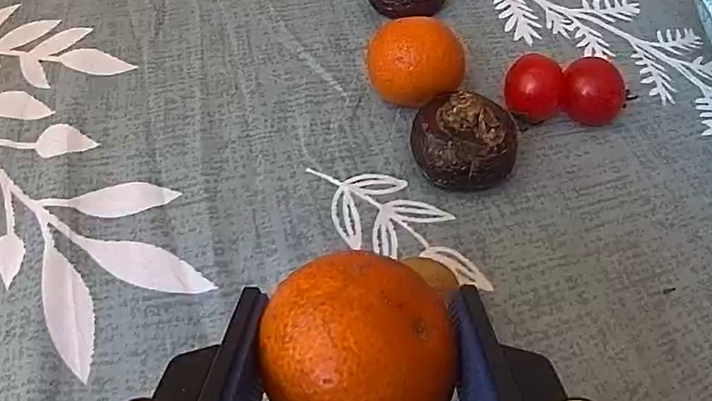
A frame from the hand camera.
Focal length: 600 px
I'd like to know the width of the dark wrinkled fruit at (463, 139).
(A) 41cm
(B) 19cm
(C) 4cm
(D) 8cm
(C)
Of the orange at (356, 343) and the dark wrinkled fruit at (463, 139), which lies nearer to the camera?
(A) the orange
(B) the dark wrinkled fruit
(A)
Estimate, in the real 3D scene, the distance from the orange at (356, 343) to the dark wrinkled fruit at (463, 139).
(A) 7cm
(B) 13cm
(B)
